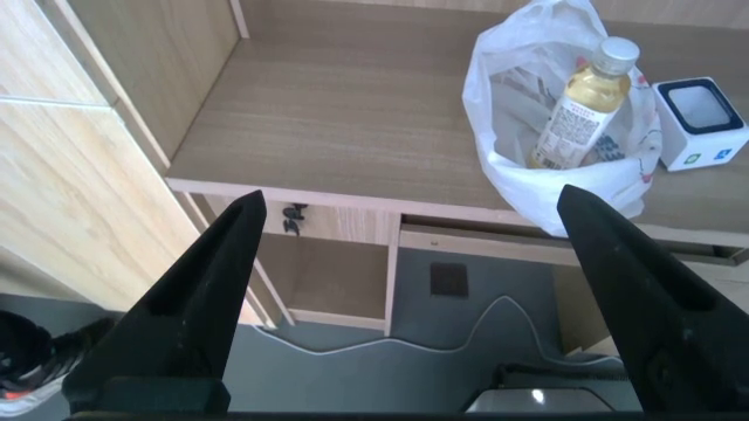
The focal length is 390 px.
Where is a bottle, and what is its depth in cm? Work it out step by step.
Location: (597, 91)
Endpoints: (564, 94), (609, 122)
Span in pixels = √((609 − 564)² + (122 − 94)²) = 53 px
Physical span ≈ 5.6 cm
Depth = focal length × physical span / span in pixels = 390 × 5.6 / 53 = 41.2 cm
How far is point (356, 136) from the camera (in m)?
0.552
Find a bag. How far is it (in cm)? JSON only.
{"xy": [534, 48], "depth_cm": 58.3}
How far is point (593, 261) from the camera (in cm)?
11.0
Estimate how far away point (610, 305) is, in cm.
10.3
